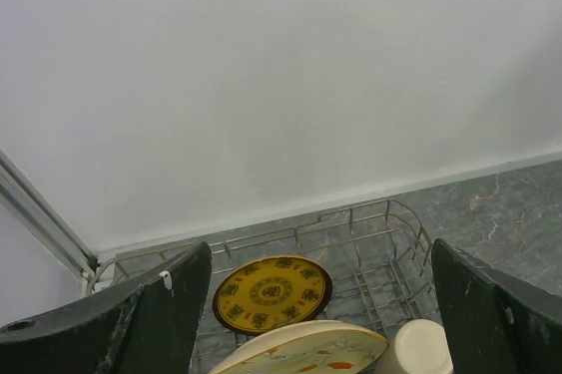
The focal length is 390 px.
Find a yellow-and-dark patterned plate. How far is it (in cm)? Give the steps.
Position in the image: (276, 291)
Endpoints: (213, 310), (329, 276)
Apparent size = sqrt((329 - 213)**2 + (310 - 276)**2) = 121 px
Real size ~ 14.9 cm
Depth = focal length * real size / apparent size = 390 * 14.9 / 121 = 48.0 cm
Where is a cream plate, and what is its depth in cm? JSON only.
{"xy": [311, 355], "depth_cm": 43.1}
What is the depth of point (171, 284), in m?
0.11
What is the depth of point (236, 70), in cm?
48.2
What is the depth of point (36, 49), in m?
0.41
